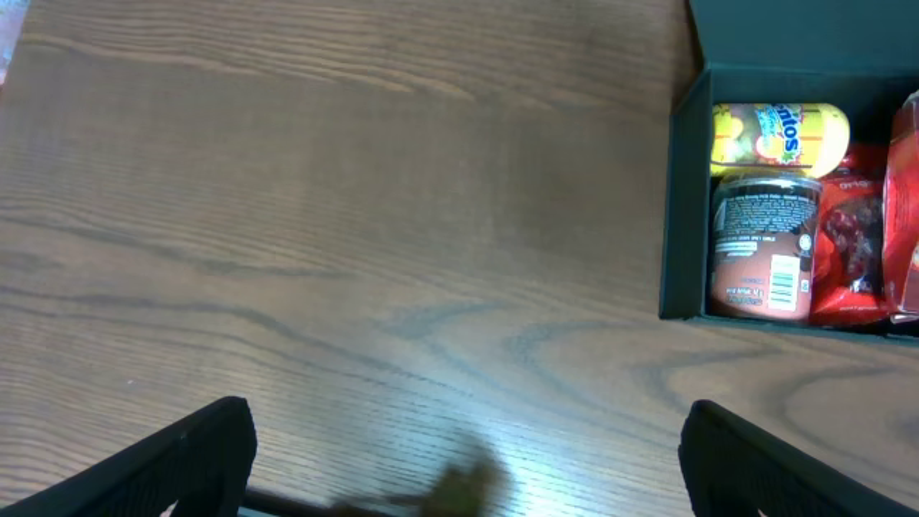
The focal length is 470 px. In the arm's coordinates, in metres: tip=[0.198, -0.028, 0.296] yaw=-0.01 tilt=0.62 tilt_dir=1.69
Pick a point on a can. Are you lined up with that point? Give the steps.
Can: pixel (764, 203)
Where the gripper would land if lowered vertically: (493, 355)
Error right in the image: about 0.194 m
Error up in the image: about 0.112 m
Image right, in the arm's axes = (cos(yaw), sin(yaw)) = (cos(-0.01), sin(-0.01)) = (1.000, -0.010)
Image up, in the arm's axes = (-sin(yaw), cos(yaw)) = (0.010, 1.000)
Move = error right * image right + error up * image up = 0.194 * (1.000, -0.010) + 0.112 * (0.010, 1.000) = (0.195, 0.110) m
Goal = tip + move = (0.198, -0.028) + (0.195, 0.110) = (0.393, 0.082) m
Distance to move = sqrt(0.195^2 + 0.110^2) = 0.224 m
Lined up (within 0.02 m)? 0.224 >= 0.02, so no
